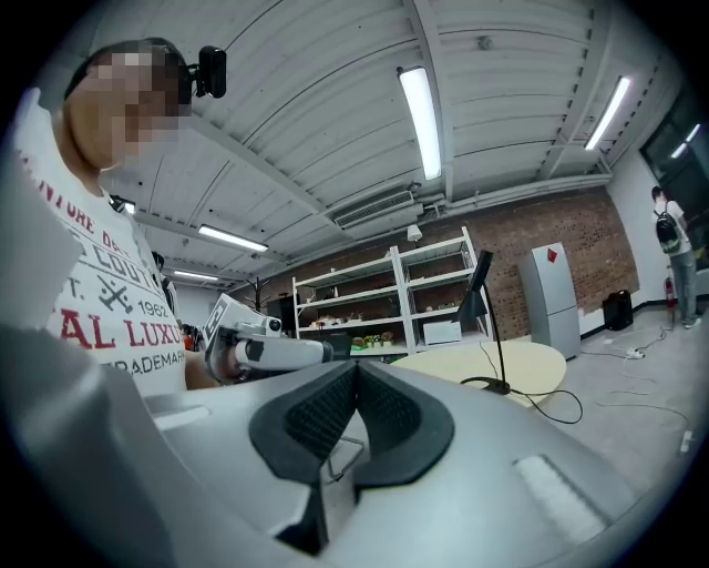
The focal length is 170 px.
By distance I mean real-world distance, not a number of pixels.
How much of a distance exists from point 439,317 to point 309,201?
257.9 centimetres

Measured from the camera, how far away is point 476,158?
167.2 cm

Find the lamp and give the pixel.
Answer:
[484, 291]

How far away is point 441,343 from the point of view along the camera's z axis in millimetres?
1839

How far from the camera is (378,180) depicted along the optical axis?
6.937 ft

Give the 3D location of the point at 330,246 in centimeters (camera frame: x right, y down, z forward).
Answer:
(-57.5, -74.2, 353.5)

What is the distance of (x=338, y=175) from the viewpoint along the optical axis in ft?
6.418

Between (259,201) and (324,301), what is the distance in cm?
182.8

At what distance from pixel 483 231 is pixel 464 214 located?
42.7 centimetres

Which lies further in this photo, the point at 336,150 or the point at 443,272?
the point at 443,272

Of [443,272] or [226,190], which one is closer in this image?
[226,190]

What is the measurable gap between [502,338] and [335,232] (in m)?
3.503

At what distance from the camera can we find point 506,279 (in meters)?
2.041

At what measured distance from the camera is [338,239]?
3.557 meters

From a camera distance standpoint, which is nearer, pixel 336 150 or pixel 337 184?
pixel 336 150

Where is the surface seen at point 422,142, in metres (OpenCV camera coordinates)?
(0.572, -1.216, 1.165)

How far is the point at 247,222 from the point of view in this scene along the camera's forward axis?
2526 millimetres

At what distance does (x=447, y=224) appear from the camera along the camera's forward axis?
2.585 meters
